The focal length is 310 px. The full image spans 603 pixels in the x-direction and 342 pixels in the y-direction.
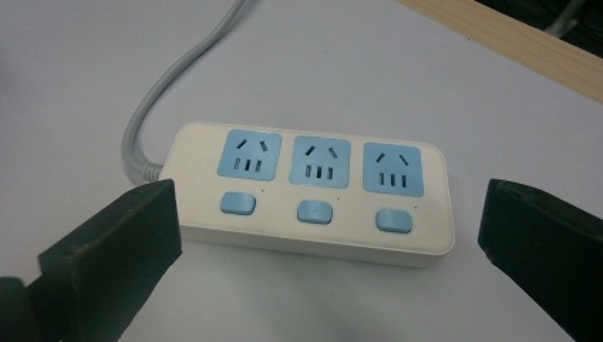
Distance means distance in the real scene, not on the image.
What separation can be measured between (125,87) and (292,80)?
140mm

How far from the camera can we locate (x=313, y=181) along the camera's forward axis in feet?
0.575

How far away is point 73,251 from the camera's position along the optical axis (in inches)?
2.23

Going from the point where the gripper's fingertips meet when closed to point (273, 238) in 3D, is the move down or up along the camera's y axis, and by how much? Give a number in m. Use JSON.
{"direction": "down", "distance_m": 0.029}

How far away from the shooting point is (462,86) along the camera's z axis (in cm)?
25.4

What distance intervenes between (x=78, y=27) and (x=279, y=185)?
0.939 feet

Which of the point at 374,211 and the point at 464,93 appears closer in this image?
the point at 374,211

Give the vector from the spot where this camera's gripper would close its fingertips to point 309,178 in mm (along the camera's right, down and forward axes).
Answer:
(-4, -2, 64)

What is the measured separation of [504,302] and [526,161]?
103mm

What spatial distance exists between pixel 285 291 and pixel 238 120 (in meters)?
0.130

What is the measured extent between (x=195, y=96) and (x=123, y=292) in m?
0.209

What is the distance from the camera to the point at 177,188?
175mm

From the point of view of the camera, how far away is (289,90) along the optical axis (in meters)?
0.253

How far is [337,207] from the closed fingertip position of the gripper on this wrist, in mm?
58

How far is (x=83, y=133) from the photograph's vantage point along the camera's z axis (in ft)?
0.766

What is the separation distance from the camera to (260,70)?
26.7 cm

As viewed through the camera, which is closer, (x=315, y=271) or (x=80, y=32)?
(x=315, y=271)

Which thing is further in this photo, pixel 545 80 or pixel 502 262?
pixel 545 80

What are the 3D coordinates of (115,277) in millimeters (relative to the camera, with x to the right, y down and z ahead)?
(-39, 23, 65)

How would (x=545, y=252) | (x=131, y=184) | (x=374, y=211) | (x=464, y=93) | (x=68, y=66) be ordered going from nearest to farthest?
1. (x=545, y=252)
2. (x=374, y=211)
3. (x=131, y=184)
4. (x=464, y=93)
5. (x=68, y=66)

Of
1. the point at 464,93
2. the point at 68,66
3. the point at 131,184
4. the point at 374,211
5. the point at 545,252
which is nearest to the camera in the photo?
the point at 545,252

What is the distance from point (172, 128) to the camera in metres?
0.234

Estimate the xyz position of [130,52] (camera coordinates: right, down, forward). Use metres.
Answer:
(-0.157, -0.109, 0.283)

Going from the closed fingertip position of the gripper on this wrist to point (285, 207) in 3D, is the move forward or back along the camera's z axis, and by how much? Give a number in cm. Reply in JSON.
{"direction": "forward", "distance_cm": 5.6}

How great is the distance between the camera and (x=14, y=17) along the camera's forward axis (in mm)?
313

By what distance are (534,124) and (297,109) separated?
18.0cm

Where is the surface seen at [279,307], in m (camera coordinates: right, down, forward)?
(-0.012, 0.075, 0.169)
